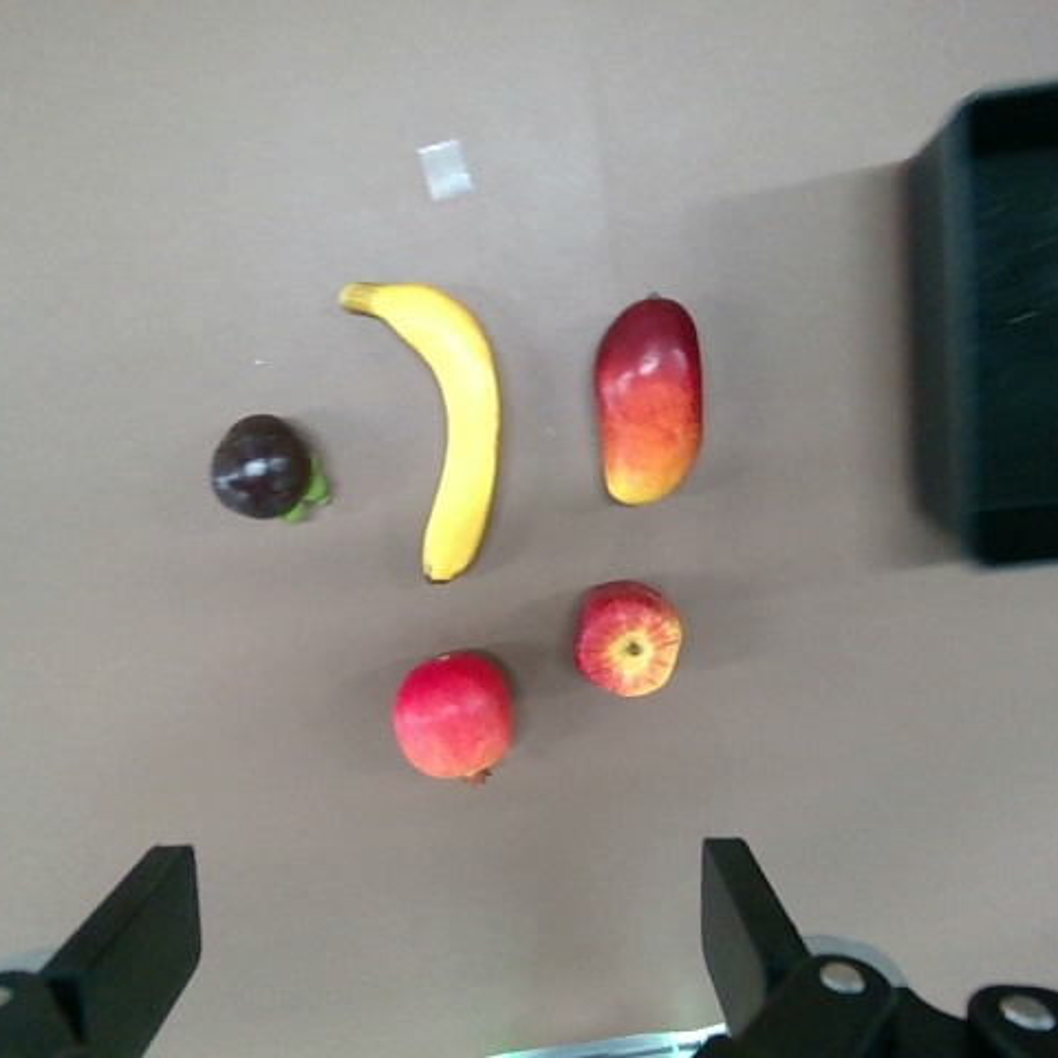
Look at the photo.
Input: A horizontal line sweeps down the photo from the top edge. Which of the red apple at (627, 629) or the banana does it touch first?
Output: the banana
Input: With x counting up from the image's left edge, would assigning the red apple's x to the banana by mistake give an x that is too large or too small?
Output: too large
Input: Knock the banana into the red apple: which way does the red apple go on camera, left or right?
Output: right
